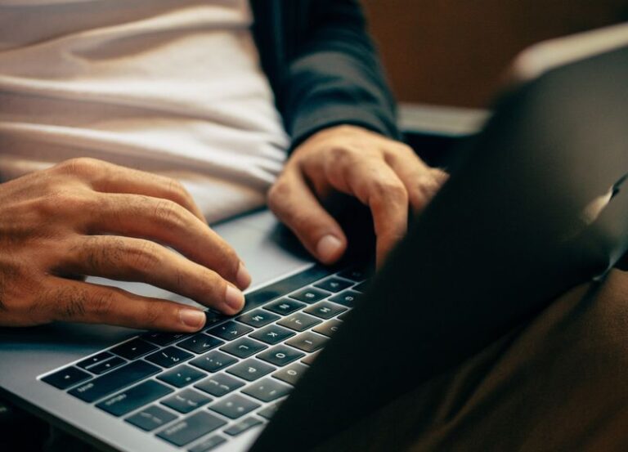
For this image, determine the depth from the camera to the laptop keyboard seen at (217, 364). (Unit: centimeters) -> 51.8 centimeters
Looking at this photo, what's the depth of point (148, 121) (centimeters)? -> 69.4 centimeters
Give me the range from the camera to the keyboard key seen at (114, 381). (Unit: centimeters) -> 50.4 centimeters
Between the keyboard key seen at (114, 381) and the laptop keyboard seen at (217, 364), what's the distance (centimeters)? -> 5.0 centimeters
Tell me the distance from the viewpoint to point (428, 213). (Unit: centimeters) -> 39.7 centimeters
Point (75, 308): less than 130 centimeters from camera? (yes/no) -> Yes
